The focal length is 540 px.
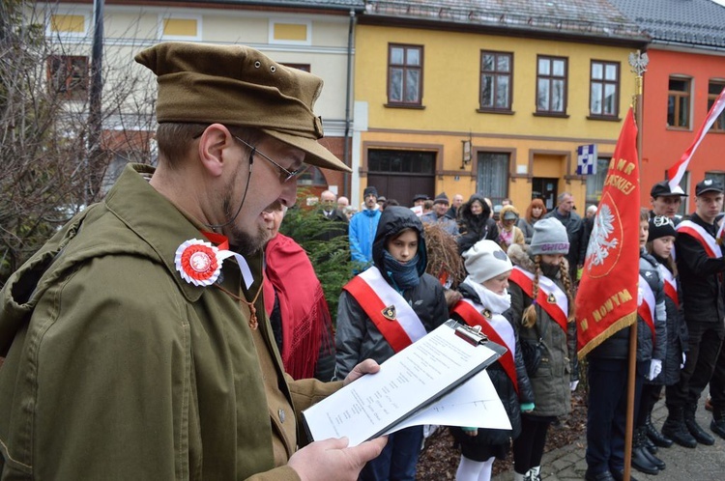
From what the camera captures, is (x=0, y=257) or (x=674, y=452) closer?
(x=0, y=257)

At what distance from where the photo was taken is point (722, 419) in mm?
5418

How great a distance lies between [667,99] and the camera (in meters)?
19.8

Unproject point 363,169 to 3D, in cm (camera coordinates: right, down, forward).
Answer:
(5, -230, 1756)

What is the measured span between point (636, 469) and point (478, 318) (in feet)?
7.23

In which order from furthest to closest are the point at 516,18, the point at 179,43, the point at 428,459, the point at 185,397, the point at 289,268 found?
the point at 516,18, the point at 428,459, the point at 289,268, the point at 179,43, the point at 185,397

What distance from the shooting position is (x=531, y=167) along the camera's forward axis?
18.5m

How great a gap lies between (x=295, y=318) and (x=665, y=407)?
15.7ft

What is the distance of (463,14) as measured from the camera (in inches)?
708

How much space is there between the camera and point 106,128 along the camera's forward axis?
5035 mm

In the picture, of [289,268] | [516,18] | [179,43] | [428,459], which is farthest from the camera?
[516,18]

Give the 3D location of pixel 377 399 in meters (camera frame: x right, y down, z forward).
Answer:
(0.05, 0.50, 1.72)

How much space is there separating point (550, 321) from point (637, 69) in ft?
6.87

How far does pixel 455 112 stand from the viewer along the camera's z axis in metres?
18.0

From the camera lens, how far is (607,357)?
406 centimetres

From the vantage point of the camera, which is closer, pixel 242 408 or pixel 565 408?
pixel 242 408

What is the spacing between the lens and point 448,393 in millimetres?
1647

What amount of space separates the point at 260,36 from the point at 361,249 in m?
12.2

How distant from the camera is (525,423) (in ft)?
12.6

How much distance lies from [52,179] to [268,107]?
123 inches

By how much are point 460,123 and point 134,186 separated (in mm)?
17705

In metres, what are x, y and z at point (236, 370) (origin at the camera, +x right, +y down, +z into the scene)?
(-0.27, 0.28, 1.17)
